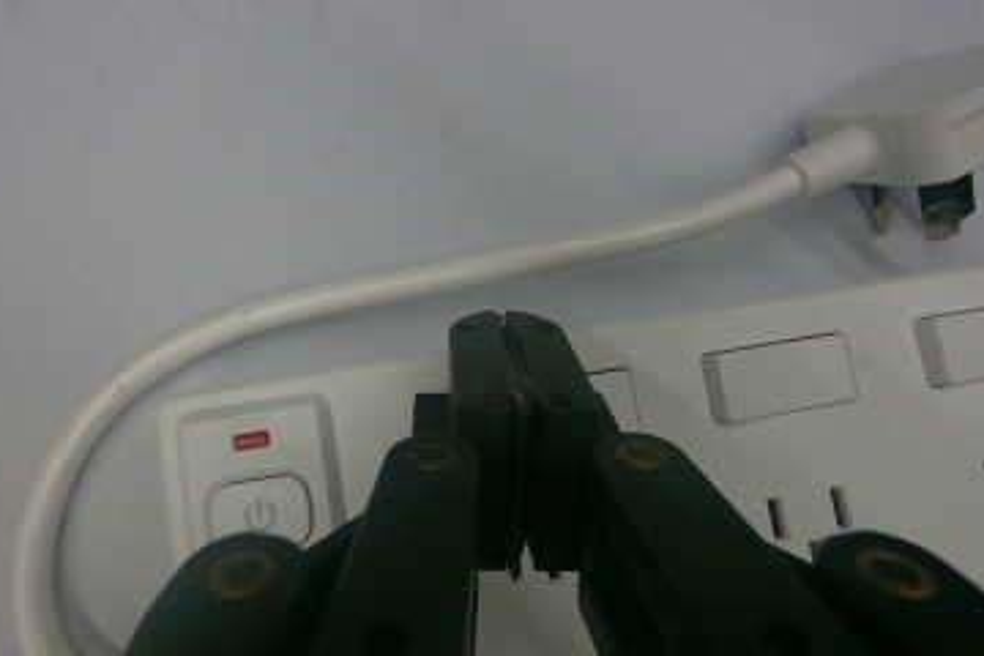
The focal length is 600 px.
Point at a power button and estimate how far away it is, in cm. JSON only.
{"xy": [261, 504], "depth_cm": 10.9}
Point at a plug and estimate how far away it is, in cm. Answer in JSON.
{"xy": [938, 107], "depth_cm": 11.0}
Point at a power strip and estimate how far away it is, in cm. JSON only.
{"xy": [840, 400], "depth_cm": 11.4}
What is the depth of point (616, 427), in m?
0.08
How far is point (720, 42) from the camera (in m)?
0.15
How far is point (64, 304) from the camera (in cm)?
14.1
